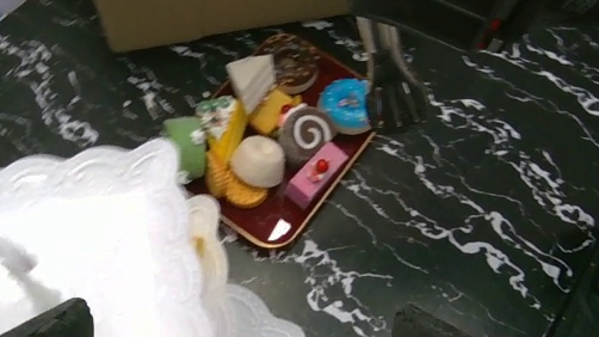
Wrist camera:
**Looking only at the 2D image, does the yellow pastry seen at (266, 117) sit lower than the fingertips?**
No.

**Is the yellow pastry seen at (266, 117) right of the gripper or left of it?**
Right.

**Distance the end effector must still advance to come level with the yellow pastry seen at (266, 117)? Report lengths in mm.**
Roughly 384 millimetres.

